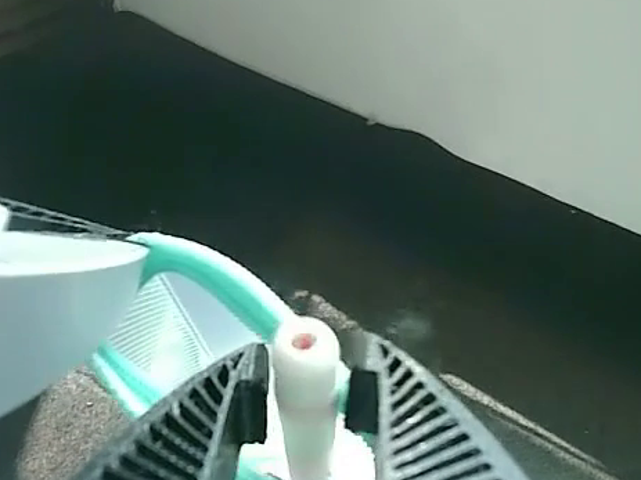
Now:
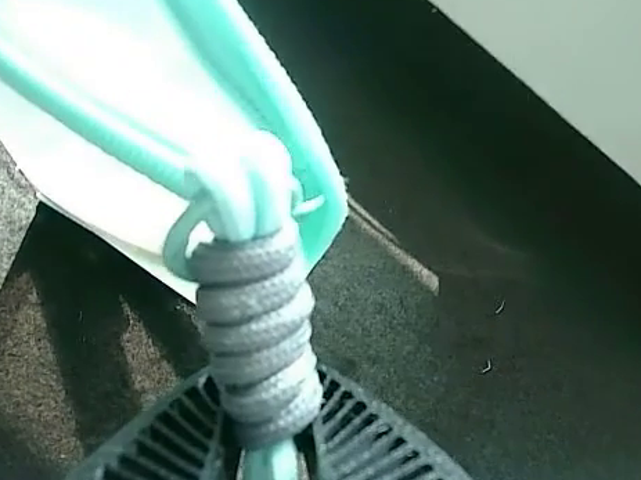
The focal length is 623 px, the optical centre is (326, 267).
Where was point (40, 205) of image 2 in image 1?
hidden
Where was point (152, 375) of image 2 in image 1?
out of view
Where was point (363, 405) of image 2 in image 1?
on the gripper
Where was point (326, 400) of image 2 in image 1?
on the gripper
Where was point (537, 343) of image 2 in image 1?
out of view
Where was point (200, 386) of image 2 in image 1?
on the gripper
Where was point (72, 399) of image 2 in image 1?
out of view
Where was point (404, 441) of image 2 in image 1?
on the gripper
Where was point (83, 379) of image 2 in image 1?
out of view
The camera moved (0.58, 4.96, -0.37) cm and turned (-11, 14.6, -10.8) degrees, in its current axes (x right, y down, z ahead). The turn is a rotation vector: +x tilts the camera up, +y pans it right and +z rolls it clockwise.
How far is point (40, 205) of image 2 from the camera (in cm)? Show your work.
Match in image 1: hidden, so can't triangulate
Depth by eye: about 30.4 cm
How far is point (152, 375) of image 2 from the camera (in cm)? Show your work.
Match in image 1: out of view, so can't triangulate
Depth by eye: about 28.4 cm
